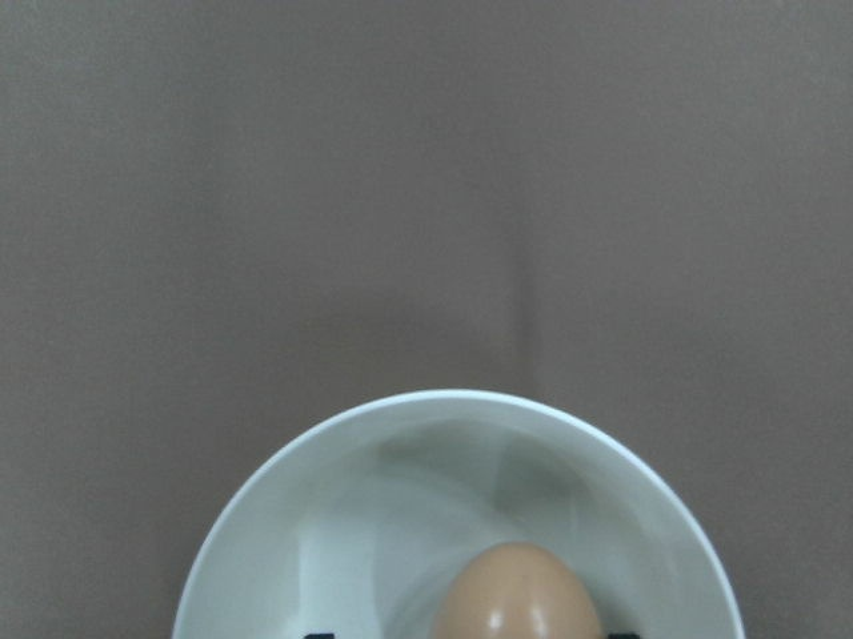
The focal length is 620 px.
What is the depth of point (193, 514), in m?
0.18
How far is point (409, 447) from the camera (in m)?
0.17
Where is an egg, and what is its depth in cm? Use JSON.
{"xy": [516, 591], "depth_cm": 14.5}
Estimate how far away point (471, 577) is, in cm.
15.2
